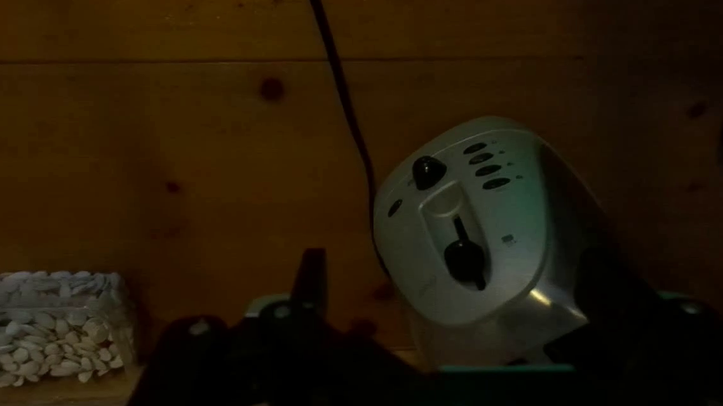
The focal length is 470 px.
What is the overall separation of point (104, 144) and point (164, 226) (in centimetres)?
8.6

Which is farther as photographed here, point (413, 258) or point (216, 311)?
point (216, 311)

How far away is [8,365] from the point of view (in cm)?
45.8

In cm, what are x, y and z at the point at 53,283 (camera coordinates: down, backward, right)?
(7.5, -43.5, -28.5)

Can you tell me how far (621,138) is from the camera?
391 mm

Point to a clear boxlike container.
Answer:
[40, 301]

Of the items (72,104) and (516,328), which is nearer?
(516,328)

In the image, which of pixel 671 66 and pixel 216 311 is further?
pixel 216 311

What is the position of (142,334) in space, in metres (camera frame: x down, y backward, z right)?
(0.137, -0.486, -0.227)

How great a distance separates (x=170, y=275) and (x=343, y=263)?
166 millimetres

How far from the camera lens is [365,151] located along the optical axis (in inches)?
15.35

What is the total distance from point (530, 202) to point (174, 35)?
0.890ft

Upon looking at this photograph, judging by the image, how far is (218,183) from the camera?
1.316ft

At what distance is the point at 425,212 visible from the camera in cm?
29.5

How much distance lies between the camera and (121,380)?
502 mm

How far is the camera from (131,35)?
33.8cm

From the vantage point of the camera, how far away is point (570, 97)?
371 mm

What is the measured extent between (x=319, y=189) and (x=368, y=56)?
0.398 ft
